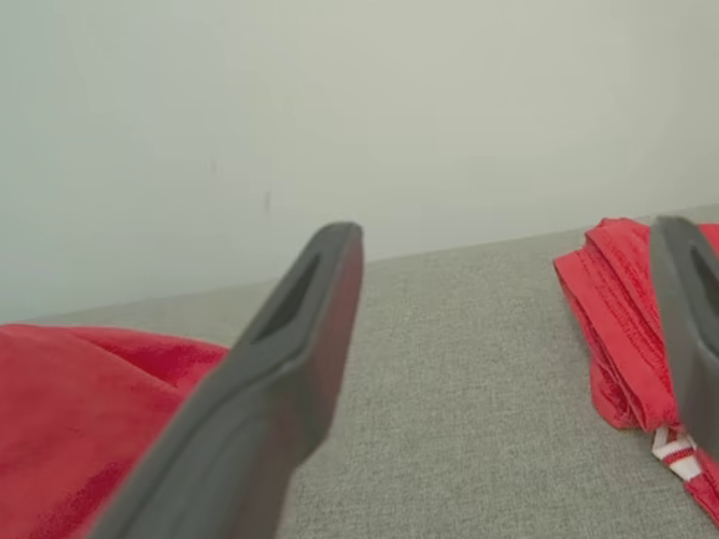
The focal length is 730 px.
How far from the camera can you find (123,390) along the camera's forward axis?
0.878ft

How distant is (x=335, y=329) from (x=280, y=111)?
1.707 ft

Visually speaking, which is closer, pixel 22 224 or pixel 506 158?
pixel 506 158

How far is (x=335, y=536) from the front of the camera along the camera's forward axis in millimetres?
269

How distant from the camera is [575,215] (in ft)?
1.993

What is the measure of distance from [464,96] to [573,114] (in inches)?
3.63

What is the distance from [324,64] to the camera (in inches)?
22.71

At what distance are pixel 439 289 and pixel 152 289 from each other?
0.336 meters

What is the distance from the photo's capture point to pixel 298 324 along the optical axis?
0.304ft

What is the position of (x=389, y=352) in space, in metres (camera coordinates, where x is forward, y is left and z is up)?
(0.363, -0.015, -0.040)

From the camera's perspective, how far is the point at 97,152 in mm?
626

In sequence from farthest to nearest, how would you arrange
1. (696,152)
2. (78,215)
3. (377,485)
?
(78,215)
(696,152)
(377,485)

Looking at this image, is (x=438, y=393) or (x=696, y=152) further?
(x=696, y=152)

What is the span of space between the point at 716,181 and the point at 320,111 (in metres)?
0.344

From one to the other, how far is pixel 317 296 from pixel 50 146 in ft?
1.931

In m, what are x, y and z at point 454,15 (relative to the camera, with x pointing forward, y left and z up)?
(0.549, -0.072, 0.199)

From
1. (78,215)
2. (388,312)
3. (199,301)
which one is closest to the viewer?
(388,312)

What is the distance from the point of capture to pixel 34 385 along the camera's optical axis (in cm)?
24.9

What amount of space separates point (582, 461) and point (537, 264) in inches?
6.72

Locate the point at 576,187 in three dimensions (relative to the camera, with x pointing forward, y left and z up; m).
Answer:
(0.597, -0.185, 0.071)

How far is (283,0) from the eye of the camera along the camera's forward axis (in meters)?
0.560

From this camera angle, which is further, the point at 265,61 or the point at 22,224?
the point at 22,224

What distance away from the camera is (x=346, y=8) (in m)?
0.557
